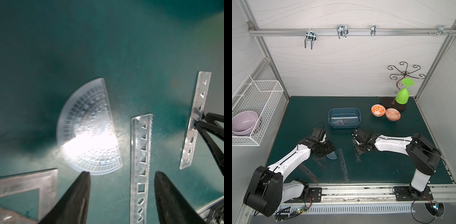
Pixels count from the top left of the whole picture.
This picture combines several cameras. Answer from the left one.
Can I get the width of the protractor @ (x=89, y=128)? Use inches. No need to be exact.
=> approx. 2 inches
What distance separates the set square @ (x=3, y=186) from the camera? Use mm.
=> approx. 103 millimetres
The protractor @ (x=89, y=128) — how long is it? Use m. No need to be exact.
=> approx. 0.09 metres
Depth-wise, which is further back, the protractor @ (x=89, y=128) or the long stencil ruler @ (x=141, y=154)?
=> the long stencil ruler
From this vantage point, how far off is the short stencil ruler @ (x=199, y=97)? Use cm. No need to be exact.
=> approx. 20 centimetres
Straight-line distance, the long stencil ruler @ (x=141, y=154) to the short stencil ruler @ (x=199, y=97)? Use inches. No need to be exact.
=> approx. 5 inches
